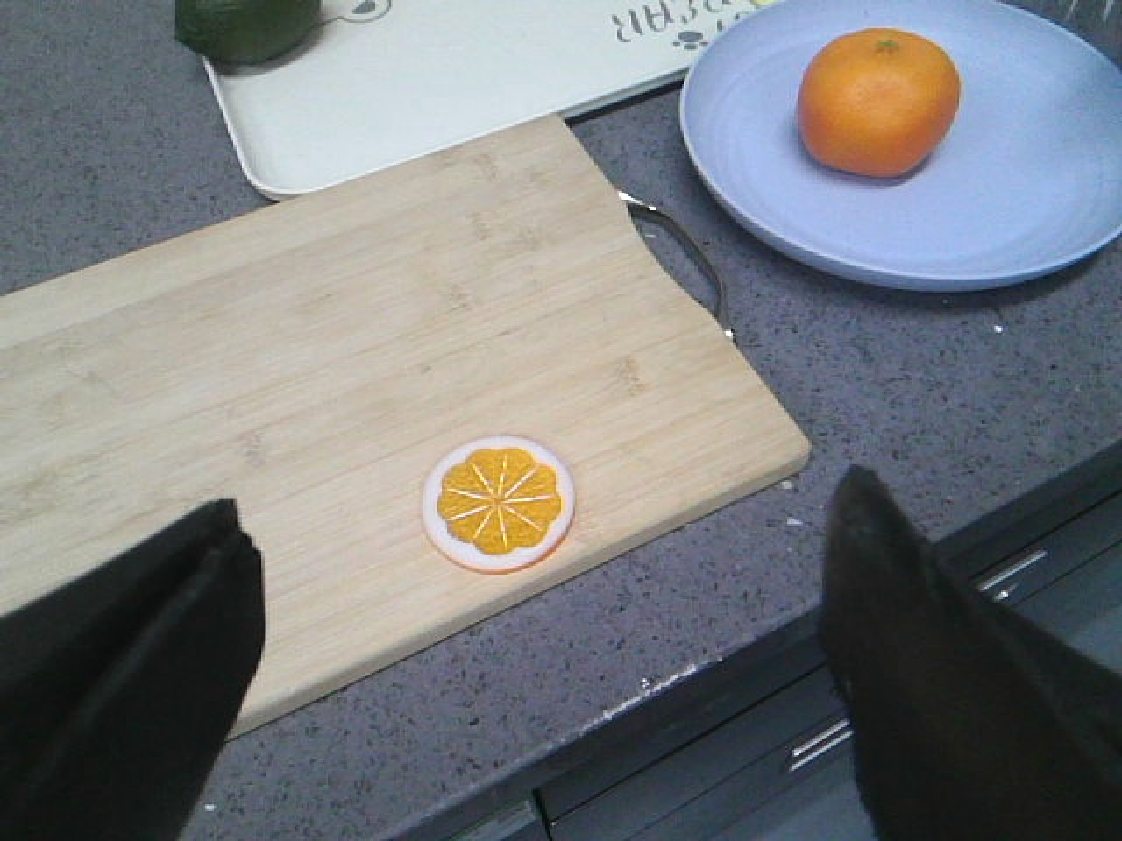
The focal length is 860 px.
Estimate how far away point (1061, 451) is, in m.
0.34
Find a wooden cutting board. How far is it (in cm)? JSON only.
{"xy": [290, 358], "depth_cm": 37.6}
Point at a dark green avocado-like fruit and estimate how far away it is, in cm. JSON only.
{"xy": [223, 30], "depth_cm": 49.3}
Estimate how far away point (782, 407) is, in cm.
36.6
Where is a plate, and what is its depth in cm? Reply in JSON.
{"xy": [1014, 197], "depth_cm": 43.1}
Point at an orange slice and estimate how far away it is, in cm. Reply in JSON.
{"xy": [497, 500], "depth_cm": 32.6}
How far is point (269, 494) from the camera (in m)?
0.34
